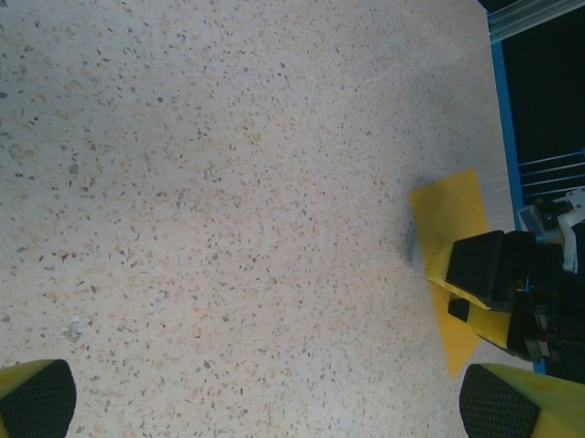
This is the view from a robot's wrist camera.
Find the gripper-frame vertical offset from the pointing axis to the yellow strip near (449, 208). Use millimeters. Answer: Go 107 millimeters down.
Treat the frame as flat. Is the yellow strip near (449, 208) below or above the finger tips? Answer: In the frame, the yellow strip near (449, 208) is above the finger tips.
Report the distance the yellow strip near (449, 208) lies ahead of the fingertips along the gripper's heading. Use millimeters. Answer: 353 millimeters ahead.
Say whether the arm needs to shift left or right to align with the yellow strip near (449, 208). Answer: From what I can see, right.
